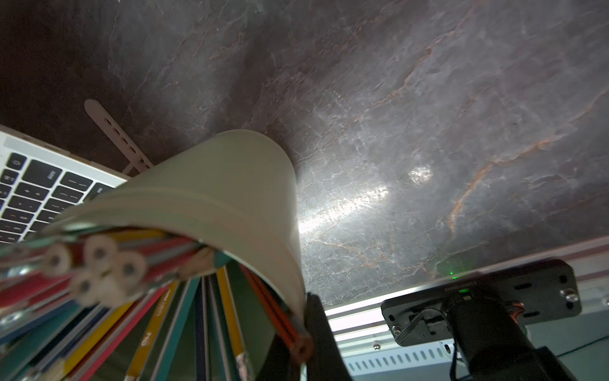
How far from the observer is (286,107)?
22.7 centimetres

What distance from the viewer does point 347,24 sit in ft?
0.634

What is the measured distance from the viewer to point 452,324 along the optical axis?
0.740 ft

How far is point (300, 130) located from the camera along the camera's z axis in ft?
0.764

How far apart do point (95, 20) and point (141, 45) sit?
5.7 cm

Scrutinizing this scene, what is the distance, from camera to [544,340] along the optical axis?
26.0 centimetres

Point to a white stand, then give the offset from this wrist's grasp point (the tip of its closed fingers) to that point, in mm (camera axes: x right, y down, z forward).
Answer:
(115, 131), offset (-239, -118, 180)

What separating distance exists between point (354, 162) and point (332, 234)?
9.0 centimetres

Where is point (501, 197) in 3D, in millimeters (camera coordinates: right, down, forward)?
(206, 9, 218)

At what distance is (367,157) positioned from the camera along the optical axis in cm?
22.9

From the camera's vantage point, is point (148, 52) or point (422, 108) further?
point (148, 52)

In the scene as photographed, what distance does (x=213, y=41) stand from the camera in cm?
21.8

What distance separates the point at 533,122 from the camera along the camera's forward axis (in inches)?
7.58

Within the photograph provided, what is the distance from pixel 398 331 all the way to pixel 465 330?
100mm

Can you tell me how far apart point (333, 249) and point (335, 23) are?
22.9 centimetres

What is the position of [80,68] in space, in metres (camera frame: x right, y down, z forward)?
(-0.265, -0.134, 0.255)

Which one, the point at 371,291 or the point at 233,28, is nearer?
the point at 233,28

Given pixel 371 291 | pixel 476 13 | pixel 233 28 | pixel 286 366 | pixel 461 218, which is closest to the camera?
pixel 286 366
